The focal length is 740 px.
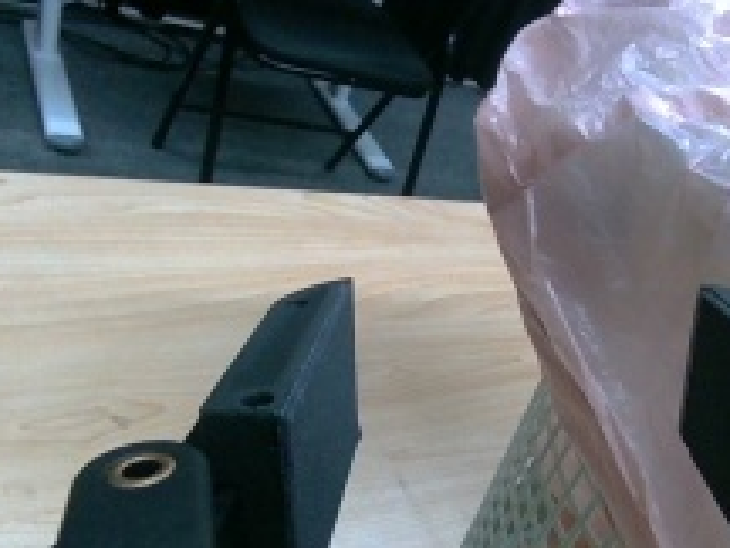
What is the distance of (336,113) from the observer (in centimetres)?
208.8

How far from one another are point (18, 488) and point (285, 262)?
23.0 centimetres

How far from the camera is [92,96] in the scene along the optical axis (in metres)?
1.803

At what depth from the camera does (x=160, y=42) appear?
84.10 inches

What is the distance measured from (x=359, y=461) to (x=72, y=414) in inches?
5.53

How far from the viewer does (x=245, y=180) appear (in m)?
1.731

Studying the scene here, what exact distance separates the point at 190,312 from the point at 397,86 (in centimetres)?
103.8

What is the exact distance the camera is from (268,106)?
78.85 inches

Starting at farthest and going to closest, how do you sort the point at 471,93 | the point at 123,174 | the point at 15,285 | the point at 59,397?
the point at 471,93, the point at 123,174, the point at 15,285, the point at 59,397

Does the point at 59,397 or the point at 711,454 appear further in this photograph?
the point at 59,397

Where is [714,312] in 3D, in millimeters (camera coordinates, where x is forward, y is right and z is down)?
(93, 47, 5)

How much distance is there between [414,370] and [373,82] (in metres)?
1.000

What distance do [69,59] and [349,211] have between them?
1.564m

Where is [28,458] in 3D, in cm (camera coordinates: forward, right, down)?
(33.4, -14.5, 8.1)

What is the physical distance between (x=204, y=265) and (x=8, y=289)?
4.32 inches

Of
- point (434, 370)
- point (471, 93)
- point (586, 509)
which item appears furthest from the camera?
point (471, 93)

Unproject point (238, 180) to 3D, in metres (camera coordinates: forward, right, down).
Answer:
(1.724, -0.279, -0.207)

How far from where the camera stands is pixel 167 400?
382mm

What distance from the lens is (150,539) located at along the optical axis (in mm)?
62

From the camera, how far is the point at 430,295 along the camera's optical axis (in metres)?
0.532

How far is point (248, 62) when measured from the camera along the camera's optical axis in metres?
2.126

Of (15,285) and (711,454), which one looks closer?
(711,454)

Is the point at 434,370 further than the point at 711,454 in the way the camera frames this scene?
Yes
